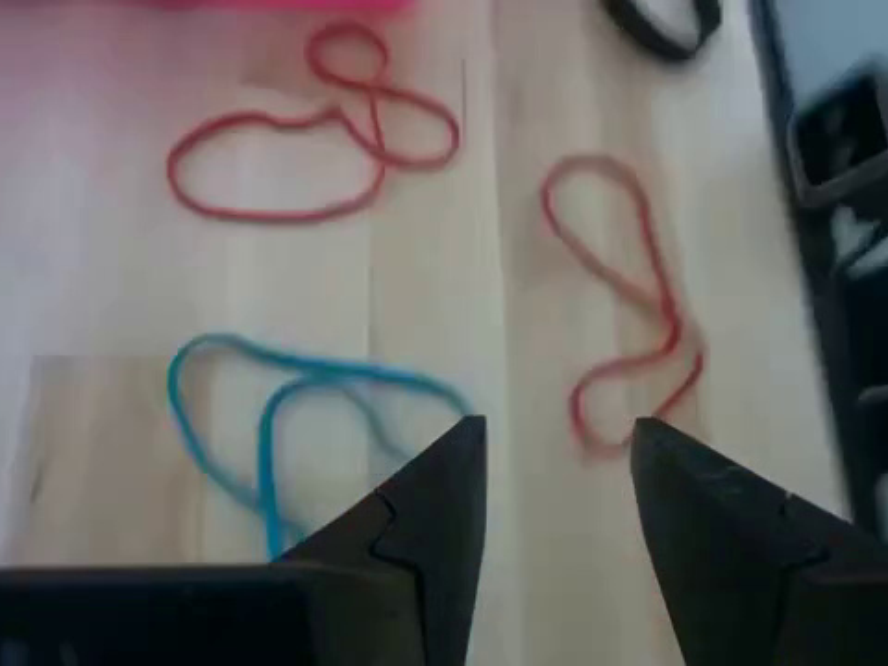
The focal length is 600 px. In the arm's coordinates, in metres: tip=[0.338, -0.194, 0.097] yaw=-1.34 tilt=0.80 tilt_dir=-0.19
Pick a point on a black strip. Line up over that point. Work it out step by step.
Black strip: pixel (665, 45)
Where the gripper would land: (432, 493)
Gap right in the image ≈ 0.088 m
Gap up in the image ≈ 0.193 m
Image right, in the arm's axes = (cos(yaw), sin(yaw)) = (cos(-1.34), sin(-1.34)) = (0.229, -0.973)
Image up, in the arm's axes = (-sin(yaw), cos(yaw)) = (0.973, 0.229)
Move = gap right · image right + gap up · image up = 0.088 · (0.229, -0.973) + 0.193 · (0.973, 0.229) = (0.208, -0.041) m
Goal = tip + move = (0.338, -0.194) + (0.208, -0.041) = (0.546, -0.235) m
Length of the move = √(0.208² + (-0.041)²) = 0.212 m
Lined up already (within 0.02 m)? 0.212 ≥ 0.02, so no
